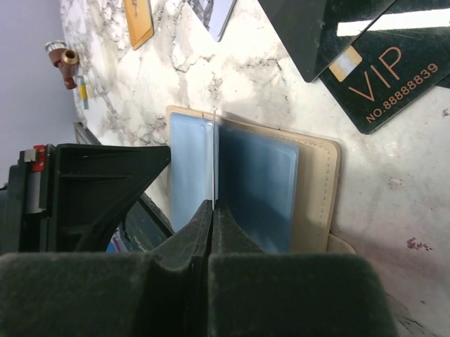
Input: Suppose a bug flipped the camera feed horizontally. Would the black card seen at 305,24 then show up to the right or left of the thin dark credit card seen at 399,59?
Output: right
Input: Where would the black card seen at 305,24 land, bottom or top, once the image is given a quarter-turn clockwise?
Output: bottom
